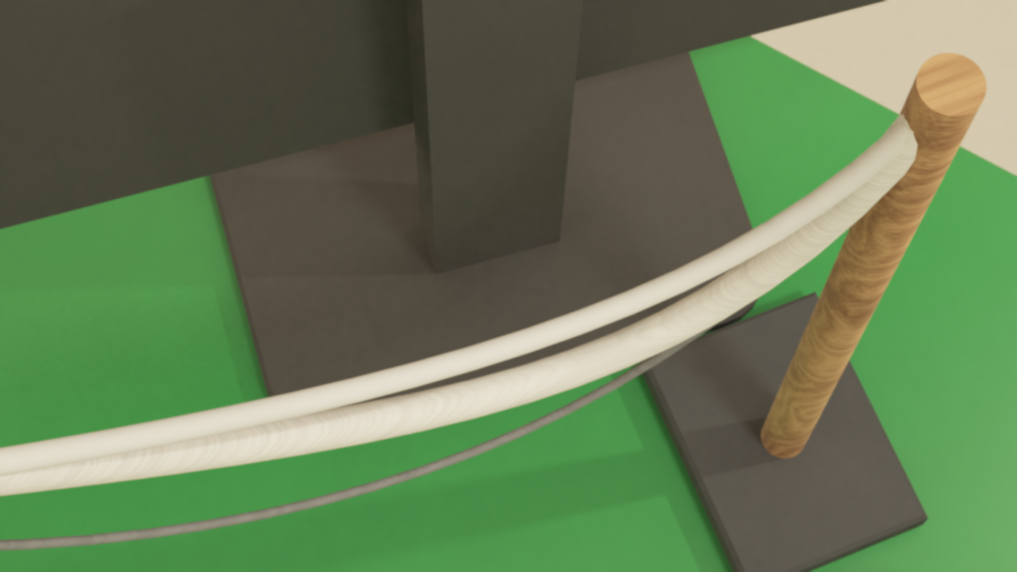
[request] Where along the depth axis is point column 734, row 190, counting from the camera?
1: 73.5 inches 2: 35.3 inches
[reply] 2
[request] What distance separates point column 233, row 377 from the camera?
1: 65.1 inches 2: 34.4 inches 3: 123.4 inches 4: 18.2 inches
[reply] 2
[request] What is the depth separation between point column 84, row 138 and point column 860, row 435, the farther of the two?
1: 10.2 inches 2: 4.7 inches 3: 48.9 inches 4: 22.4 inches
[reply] 2
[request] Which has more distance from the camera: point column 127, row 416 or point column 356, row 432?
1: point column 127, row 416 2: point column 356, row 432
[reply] 1
